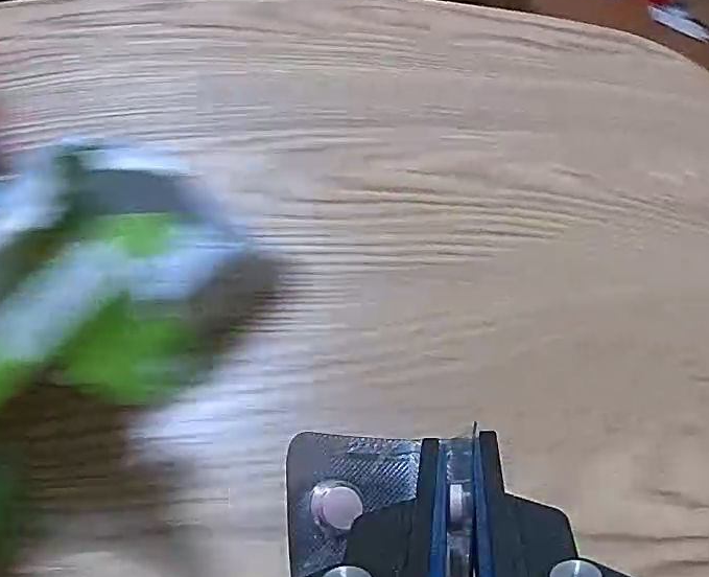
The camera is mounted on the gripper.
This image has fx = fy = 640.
Guess how far the desk at pixel (552, 205) is from the lens. I need it in inches.
Answer:
12.6 inches.
Give me the depth of point (388, 68). I need it in inches.
Answer:
14.8 inches.
Tell me how far into the scene point (466, 254) sits, measured from the camera. I need it in inches.
Answer:
11.2 inches.
Please tell me the depth of point (354, 508) as seen from the camera. I need it in inches.
Answer:
4.5 inches.
Do you think point (538, 189) or point (692, 152) is closer to the camera?
Answer:
Point (538, 189).
